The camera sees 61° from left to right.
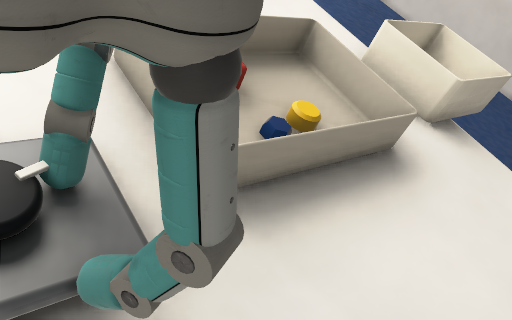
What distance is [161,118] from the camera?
0.366ft

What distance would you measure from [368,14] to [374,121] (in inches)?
128.77

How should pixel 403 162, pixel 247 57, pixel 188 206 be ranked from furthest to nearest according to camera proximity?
1. pixel 247 57
2. pixel 403 162
3. pixel 188 206

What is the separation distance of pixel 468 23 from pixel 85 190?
3597 millimetres

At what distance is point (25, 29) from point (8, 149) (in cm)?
18.8

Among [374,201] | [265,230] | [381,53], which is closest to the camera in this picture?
[265,230]

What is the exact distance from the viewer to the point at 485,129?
255.9 centimetres

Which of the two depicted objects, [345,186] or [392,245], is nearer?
[392,245]

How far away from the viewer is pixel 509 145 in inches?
99.16

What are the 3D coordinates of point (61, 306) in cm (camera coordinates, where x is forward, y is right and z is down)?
(20.3, -9.0, 6.8)

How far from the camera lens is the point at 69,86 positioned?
20.3 cm

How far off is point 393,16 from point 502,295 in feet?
11.786

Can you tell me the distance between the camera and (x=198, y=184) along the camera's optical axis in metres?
0.119

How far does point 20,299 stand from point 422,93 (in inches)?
17.20

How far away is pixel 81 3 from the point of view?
7.6 centimetres

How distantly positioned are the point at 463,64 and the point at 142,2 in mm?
589

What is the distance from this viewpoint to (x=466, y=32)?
3272mm

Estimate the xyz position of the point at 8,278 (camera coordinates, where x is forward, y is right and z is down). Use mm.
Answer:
(185, -105, 50)

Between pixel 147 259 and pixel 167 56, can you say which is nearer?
pixel 167 56

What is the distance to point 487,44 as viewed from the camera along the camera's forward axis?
3.175 m

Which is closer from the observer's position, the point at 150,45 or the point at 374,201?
the point at 150,45

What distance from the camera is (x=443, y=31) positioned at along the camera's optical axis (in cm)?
59.5

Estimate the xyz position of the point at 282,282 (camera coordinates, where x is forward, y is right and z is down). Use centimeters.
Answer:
(26.0, 1.6, 7.3)
